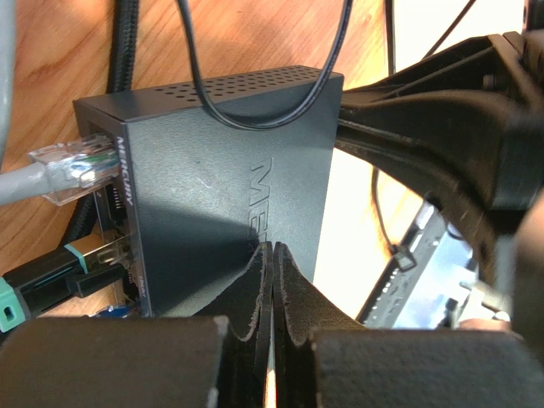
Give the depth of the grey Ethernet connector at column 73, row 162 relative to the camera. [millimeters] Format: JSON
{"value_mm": 84}

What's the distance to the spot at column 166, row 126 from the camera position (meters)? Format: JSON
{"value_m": 0.092}

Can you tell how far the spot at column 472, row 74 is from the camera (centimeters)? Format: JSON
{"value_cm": 14.0}

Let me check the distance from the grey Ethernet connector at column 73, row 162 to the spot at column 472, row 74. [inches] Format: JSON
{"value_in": 5.6}

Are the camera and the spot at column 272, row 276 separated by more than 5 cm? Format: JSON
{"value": true}

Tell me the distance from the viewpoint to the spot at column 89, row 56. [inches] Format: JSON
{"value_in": 4.0}

